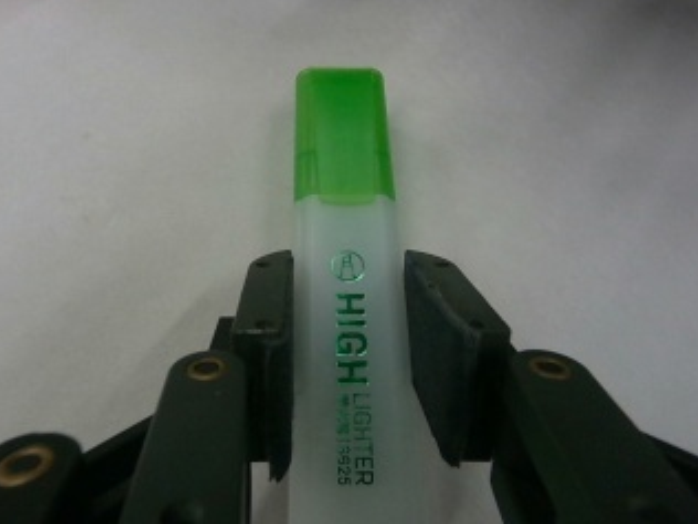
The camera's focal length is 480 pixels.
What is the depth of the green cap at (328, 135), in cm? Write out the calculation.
Actual size ≈ 2.0 cm
Endpoints: (297, 135), (387, 135)
Size in pixels = 387 - 297 = 90 px
Distance = focal length × actual size / size in pixels = 480 × 2.0 / 90 = 10.7 cm
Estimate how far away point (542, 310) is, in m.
0.12
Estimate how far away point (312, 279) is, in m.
0.09
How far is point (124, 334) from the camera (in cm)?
11.8
